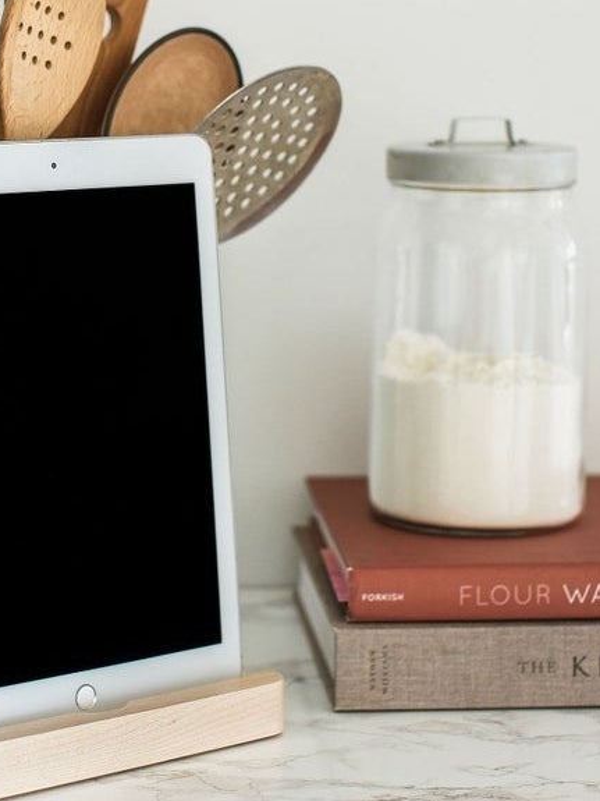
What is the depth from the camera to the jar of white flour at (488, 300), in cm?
96.0
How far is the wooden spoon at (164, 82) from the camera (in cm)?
85.6
